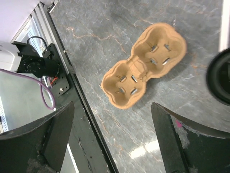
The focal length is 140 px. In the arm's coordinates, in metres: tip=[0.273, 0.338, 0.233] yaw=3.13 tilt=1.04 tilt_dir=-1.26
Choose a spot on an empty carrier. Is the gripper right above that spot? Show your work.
Empty carrier: pixel (143, 65)
Spot straight below the gripper: (155, 102)
Offset right in the picture ≈ -0.013 m
Offset up in the picture ≈ 0.085 m
Picture right, in the arm's axes = (cos(yaw), sin(yaw)) = (cos(3.13), sin(3.13)) = (-1.000, 0.012)
Picture up, in the arm's axes = (-sin(yaw), cos(yaw)) = (-0.012, -1.000)
Move = offset right · picture right + offset up · picture up = -0.013 · (-1.000, 0.012) + 0.085 · (-0.012, -1.000) = (0.012, -0.085) m
Goal = tip + move = (0.273, 0.338) + (0.012, -0.085) = (0.285, 0.253) m
Distance to move = √(0.012² + (-0.085)²) = 0.086 m
Lined up (within 0.02 m)? 0.086 ≥ 0.02, so no
